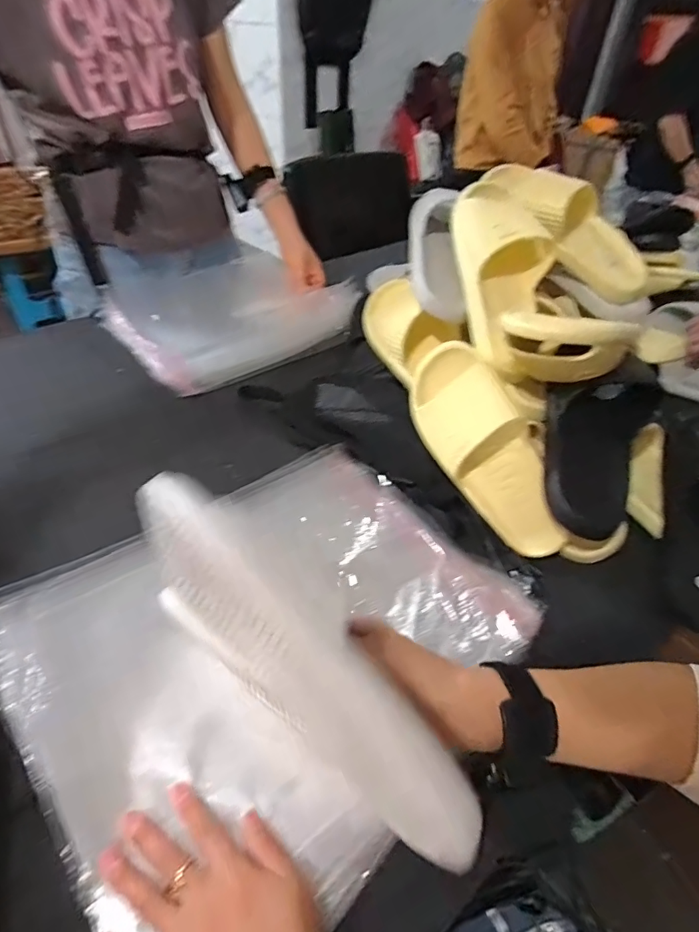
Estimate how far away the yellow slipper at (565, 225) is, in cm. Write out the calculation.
Edges: (510, 165), (640, 296)
True size across the line of sight ≈ 24.4 cm
Size in pixels = sqrt((640 - 510)^2 + (296 - 165)^2) = 185 px
Focal length ≈ 490 px
Depth = focal length * true size / size in pixels = 490 * 24.4 / 185 = 64.6 cm
